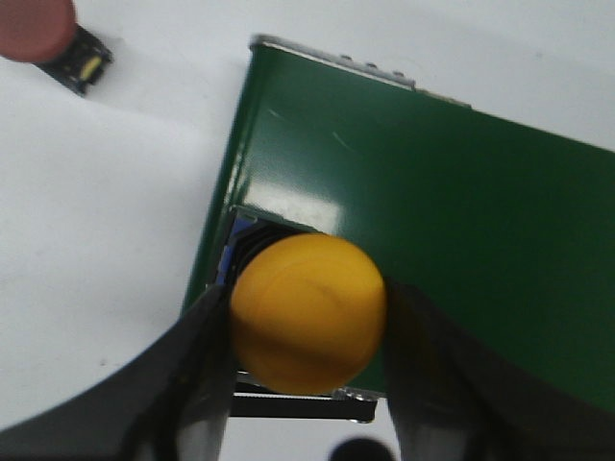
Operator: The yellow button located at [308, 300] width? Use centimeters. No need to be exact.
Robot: 4 centimeters
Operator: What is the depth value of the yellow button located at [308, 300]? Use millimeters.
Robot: 112 millimeters
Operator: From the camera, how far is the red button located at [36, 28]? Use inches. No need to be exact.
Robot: 8 inches
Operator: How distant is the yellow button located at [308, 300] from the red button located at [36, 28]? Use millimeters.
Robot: 170 millimeters
